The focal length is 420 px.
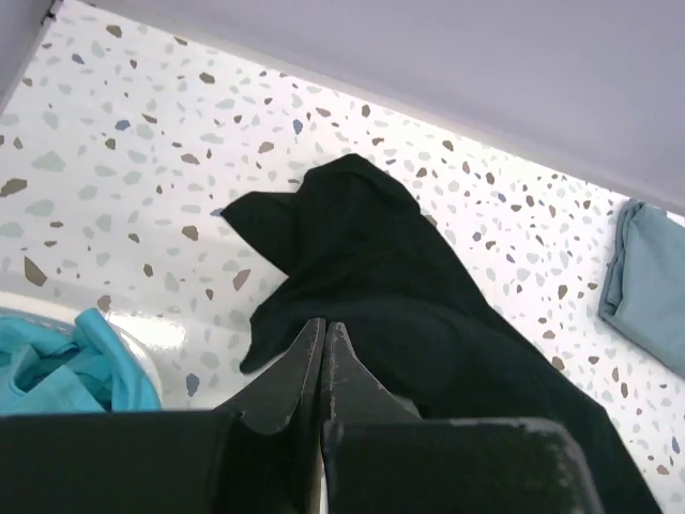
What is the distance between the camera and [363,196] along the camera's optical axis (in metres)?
0.508

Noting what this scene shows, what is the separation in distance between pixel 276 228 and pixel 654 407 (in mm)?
571

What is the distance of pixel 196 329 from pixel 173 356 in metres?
0.033

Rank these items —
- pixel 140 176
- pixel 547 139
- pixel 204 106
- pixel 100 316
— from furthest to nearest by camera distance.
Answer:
1. pixel 547 139
2. pixel 204 106
3. pixel 140 176
4. pixel 100 316

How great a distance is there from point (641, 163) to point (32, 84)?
0.830 metres

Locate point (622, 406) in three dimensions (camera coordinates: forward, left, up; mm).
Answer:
(559, -370, -197)

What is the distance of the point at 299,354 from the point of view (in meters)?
0.109

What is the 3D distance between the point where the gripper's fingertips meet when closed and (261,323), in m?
0.305

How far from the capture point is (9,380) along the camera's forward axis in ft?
0.920

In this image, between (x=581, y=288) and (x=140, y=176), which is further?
(x=581, y=288)

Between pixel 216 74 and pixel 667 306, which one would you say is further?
pixel 667 306

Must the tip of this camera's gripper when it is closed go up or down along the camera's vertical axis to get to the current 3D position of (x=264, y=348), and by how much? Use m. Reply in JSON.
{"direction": "down", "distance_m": 0.065}

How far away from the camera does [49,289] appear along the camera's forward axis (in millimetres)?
393

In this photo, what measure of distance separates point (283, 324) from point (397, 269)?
160mm

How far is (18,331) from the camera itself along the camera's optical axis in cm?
31.8

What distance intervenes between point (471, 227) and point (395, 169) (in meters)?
0.130

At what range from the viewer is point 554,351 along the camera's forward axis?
0.550m

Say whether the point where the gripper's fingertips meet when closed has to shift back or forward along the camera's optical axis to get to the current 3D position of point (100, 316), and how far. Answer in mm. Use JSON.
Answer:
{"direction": "forward", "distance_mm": 148}

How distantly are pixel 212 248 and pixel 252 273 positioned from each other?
0.164 ft

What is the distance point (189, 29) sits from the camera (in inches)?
20.54

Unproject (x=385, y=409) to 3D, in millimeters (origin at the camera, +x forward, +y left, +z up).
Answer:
(76, -7, -27)

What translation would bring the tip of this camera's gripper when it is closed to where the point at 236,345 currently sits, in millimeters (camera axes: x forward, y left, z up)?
(282, 109, -63)

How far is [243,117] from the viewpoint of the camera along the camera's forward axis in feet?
1.669

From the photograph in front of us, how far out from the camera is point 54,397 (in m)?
0.270

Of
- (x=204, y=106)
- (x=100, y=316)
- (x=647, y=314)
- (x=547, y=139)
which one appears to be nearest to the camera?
(x=100, y=316)

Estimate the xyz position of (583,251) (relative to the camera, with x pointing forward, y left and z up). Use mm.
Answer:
(618, -350, 14)

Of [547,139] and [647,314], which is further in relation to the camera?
[547,139]
